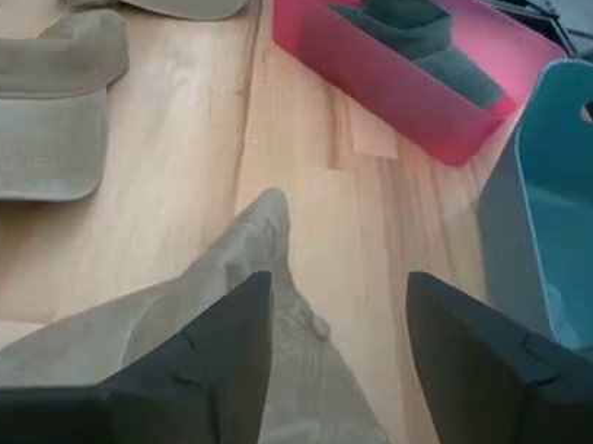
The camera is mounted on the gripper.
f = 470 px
camera proximity the point at [147, 274] vs the point at [220, 440] - The point at [220, 440].
closer one (the point at [449, 25], the point at [292, 402]) - The point at [292, 402].
distance to the point at [324, 67] minus distance to the point at [83, 233] - 15.4 cm.
dist the point at [292, 402] to the point at [44, 88] - 25.4 cm.
the point at [44, 88] distance from viewpoint - 31.1 cm.
d(the point at [220, 440], the point at [83, 233]) - 26.9 cm.
